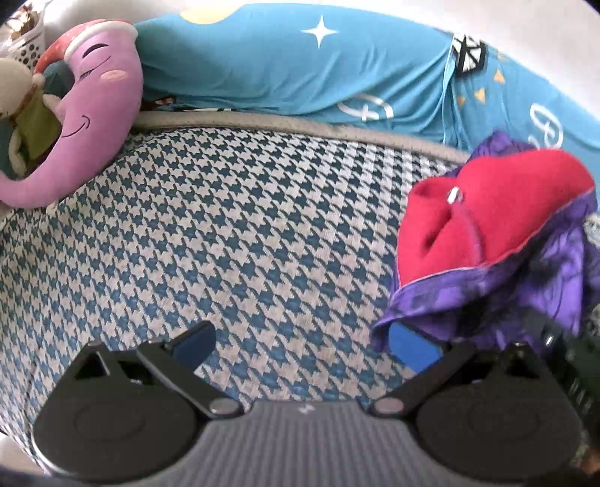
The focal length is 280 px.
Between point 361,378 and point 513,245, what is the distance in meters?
0.151

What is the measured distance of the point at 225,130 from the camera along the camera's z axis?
35.7 cm

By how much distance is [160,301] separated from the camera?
234mm

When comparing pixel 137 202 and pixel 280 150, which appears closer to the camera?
pixel 137 202

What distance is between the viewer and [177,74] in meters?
0.344

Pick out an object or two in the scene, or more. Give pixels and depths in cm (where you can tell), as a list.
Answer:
- long turquoise printed pillow [285, 71]: 32.8 cm
- smile [76, 131]

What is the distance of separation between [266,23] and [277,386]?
16.99 inches

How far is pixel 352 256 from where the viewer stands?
0.262 metres

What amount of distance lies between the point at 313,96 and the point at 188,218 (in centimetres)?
23.6

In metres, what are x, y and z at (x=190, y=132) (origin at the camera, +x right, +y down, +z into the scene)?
(-0.161, -0.176, 0.345)

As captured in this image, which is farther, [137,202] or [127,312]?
[137,202]

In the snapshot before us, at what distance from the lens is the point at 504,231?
0.122m

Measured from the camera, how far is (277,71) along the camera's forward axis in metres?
0.329

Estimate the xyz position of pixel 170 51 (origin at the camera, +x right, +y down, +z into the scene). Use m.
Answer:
(-0.212, -0.326, 0.317)

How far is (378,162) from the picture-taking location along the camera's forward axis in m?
0.327

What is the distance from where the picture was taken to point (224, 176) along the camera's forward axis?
0.308 m

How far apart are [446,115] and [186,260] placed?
370mm

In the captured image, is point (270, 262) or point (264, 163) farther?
point (264, 163)
